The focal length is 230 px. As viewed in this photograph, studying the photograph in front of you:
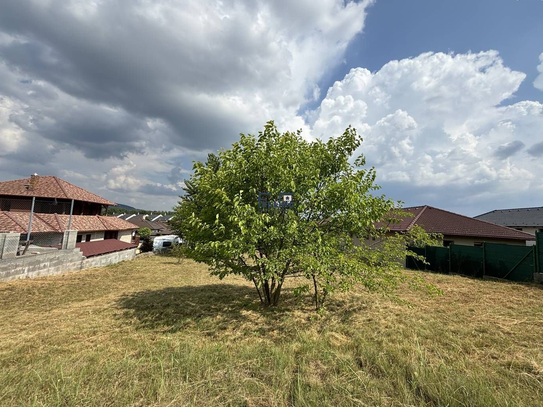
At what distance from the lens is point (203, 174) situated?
21.5 ft

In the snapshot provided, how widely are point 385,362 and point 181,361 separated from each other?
3070 millimetres

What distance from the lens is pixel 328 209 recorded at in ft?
19.9

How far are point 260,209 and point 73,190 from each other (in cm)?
2258

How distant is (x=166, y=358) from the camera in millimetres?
3557

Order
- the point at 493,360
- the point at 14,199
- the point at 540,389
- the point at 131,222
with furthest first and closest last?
the point at 131,222 → the point at 14,199 → the point at 493,360 → the point at 540,389

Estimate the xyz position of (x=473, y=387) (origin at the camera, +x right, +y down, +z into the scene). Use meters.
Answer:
(2.39, 2.18, 2.64)

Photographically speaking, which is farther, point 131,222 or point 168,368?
point 131,222

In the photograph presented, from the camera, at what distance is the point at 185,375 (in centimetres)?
303

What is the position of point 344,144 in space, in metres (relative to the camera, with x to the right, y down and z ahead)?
(2.18, -1.76, 6.68)

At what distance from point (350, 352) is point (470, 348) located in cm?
226

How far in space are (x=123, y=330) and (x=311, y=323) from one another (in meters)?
4.81

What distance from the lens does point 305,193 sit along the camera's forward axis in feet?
19.1

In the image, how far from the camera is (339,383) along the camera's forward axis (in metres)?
2.88

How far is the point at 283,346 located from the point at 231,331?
1875 mm

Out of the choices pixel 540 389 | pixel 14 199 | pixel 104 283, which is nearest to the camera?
pixel 540 389

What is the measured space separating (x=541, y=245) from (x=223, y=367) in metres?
14.7

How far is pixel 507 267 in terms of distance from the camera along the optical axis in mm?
11318

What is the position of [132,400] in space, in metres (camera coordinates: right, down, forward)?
(-1.53, 2.18, 2.56)

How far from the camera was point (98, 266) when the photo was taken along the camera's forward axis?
658 inches

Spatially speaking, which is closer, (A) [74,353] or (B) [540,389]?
(B) [540,389]

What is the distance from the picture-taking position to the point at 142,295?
953 centimetres

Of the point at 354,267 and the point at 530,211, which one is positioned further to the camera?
the point at 530,211
